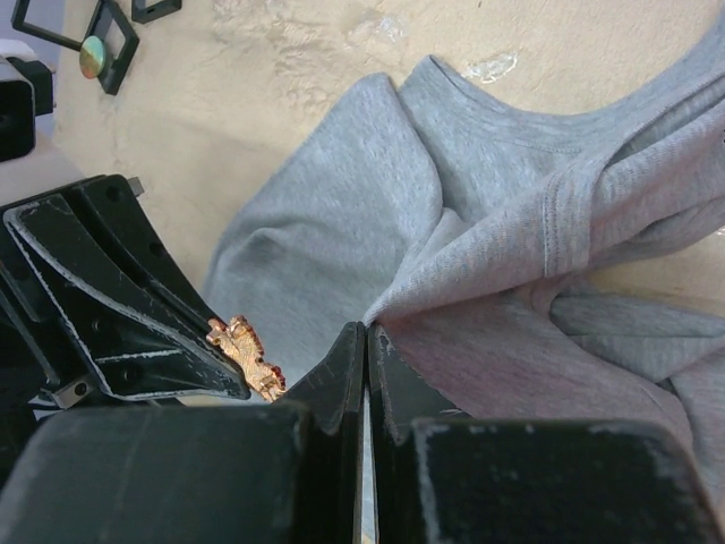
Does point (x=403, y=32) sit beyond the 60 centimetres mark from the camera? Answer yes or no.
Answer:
No
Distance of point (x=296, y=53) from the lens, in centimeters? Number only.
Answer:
32
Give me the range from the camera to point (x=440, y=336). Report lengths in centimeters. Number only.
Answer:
17
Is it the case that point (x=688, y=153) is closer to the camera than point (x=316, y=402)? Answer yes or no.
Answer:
No
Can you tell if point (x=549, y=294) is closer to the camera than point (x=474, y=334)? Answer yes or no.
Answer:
No
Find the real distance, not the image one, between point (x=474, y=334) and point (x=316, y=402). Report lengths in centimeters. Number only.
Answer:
11
